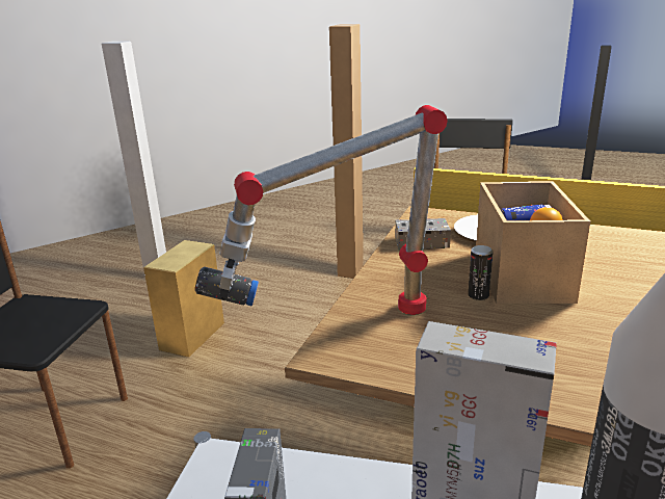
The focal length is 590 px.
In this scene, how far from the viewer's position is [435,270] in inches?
65.38

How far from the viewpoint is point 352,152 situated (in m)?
1.220

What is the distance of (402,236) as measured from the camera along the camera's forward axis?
177.7 cm

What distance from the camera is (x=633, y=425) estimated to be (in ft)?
1.180

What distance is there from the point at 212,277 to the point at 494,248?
0.707m

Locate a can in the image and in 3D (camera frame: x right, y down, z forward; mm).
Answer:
[480,272], at (367, 58, 1464)

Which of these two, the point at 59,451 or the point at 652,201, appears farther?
the point at 59,451

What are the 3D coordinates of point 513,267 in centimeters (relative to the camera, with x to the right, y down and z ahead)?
(44.2, 4.4, 144.0)

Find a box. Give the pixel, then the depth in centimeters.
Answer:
(433,233), 177.4 centimeters

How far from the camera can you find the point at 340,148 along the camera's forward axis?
121.4 centimetres

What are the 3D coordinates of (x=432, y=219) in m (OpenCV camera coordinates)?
(0.314, -0.093, 1.848)

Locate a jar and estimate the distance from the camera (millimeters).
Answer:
[236,291], 1302 millimeters

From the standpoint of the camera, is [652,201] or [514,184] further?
[652,201]

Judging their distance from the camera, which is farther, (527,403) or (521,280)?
(521,280)

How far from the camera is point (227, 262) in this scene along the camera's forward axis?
1.248m

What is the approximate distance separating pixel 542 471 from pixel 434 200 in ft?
3.361

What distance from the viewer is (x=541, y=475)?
6.650 ft

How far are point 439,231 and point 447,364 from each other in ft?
4.639

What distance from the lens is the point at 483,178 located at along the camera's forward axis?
6.879ft

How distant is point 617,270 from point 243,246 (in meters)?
1.048
